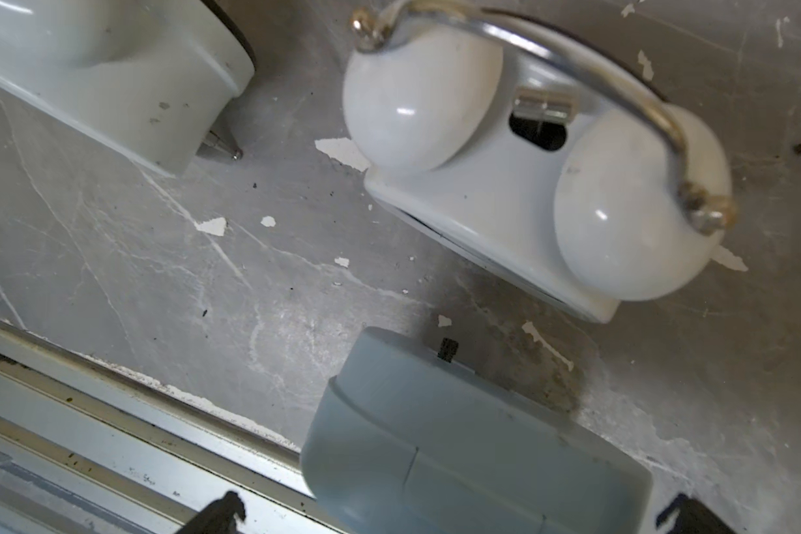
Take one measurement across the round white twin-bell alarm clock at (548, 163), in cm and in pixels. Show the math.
Real size ≈ 7.7 cm
Edges: (354, 53), (710, 255)
Apparent size = √((710 − 354)² + (255 − 53)²) = 409 px
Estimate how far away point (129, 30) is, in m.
0.119
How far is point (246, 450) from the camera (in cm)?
20.3
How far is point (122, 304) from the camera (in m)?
0.207
